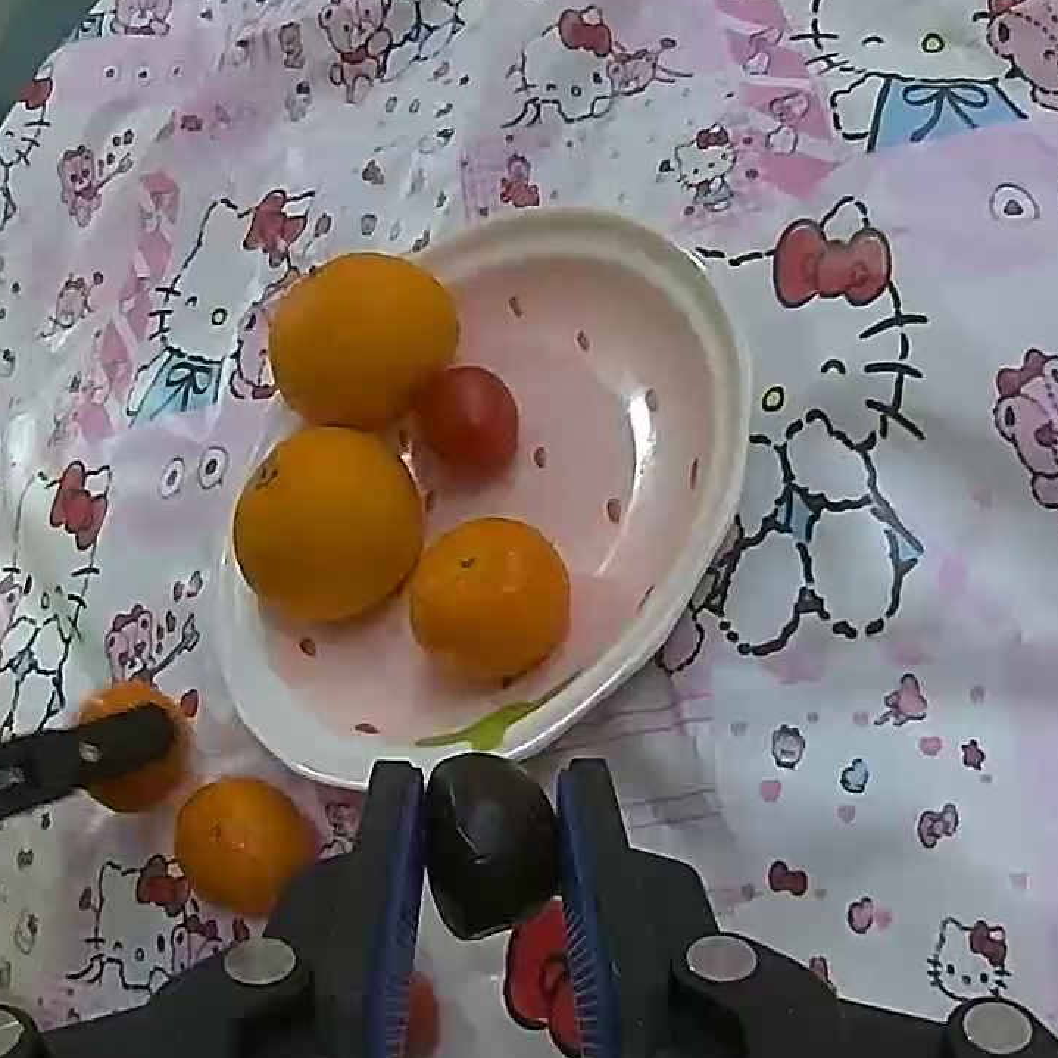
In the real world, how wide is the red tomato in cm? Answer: 3.6 centimetres
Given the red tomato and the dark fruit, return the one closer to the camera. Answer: the dark fruit
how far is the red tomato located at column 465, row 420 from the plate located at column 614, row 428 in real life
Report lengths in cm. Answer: 4.6 centimetres
